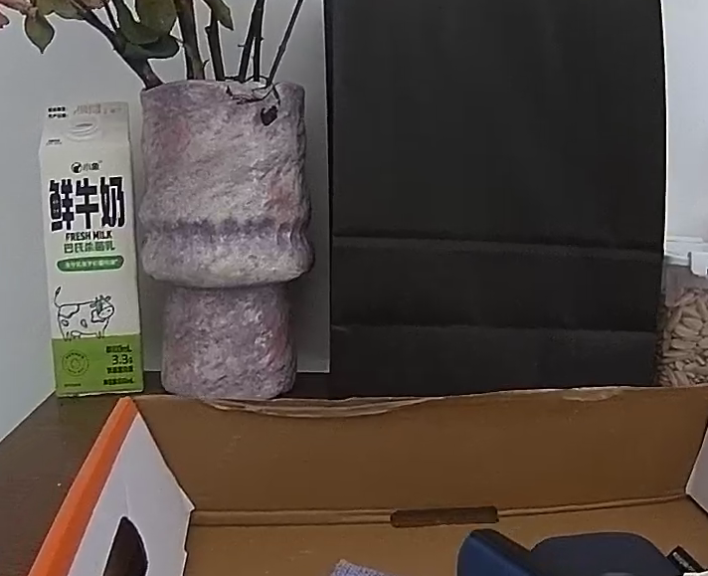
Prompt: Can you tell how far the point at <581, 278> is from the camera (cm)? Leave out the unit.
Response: 53.7

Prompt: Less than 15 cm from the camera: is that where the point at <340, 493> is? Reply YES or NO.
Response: NO

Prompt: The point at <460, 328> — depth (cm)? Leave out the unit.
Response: 54.3

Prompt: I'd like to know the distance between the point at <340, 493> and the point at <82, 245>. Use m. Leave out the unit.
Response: 0.297

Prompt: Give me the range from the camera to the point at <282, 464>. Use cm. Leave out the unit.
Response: 36.4

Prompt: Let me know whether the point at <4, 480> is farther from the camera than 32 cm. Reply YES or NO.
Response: YES

